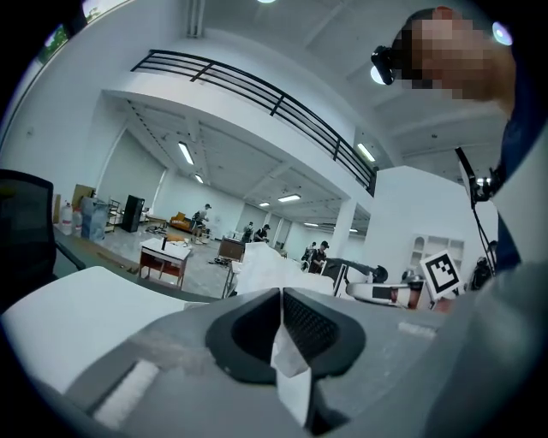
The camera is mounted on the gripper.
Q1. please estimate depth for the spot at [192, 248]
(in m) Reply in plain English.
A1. Depth: 3.19 metres.

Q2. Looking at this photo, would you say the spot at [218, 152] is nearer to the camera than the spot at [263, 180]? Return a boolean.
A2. True

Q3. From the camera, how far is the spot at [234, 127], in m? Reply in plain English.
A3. 1.53 metres from the camera.

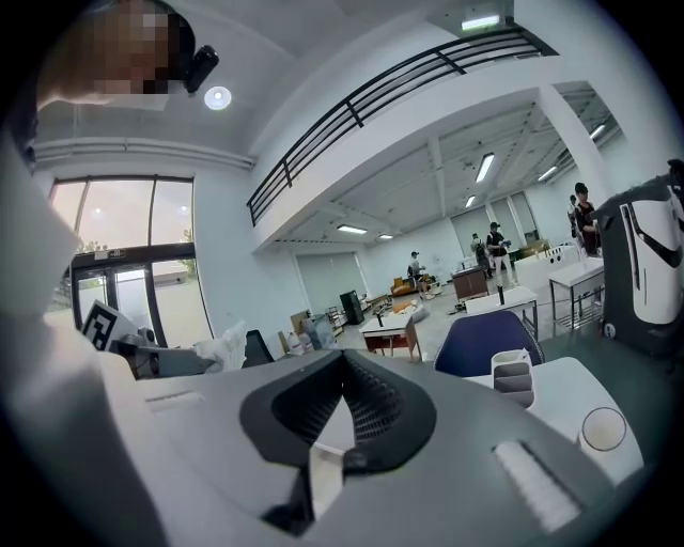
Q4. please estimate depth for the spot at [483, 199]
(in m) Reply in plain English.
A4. Depth: 3.93 metres.

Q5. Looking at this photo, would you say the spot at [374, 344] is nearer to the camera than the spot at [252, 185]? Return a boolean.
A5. True

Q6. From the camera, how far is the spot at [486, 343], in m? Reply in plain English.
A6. 0.50 metres from the camera.

